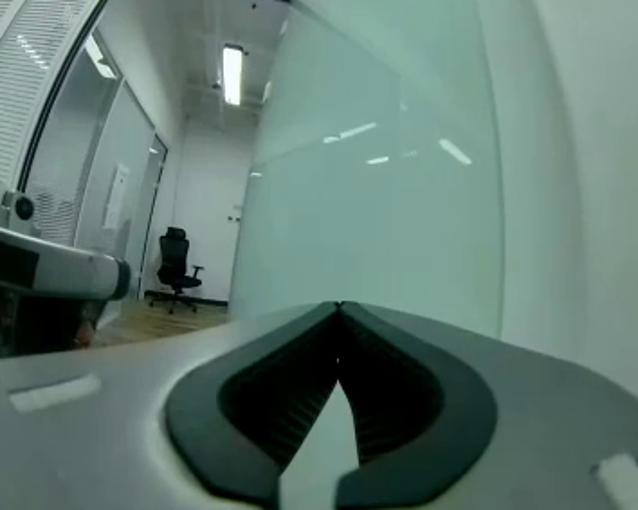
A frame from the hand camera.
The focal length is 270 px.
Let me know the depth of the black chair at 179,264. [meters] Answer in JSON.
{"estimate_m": 3.74}
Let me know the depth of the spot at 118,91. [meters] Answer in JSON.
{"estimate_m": 1.63}
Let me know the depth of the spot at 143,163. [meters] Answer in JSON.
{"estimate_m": 2.70}
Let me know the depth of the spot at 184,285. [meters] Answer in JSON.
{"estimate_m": 3.57}
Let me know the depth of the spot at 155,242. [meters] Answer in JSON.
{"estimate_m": 3.79}
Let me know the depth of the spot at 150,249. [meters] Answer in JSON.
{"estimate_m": 3.77}
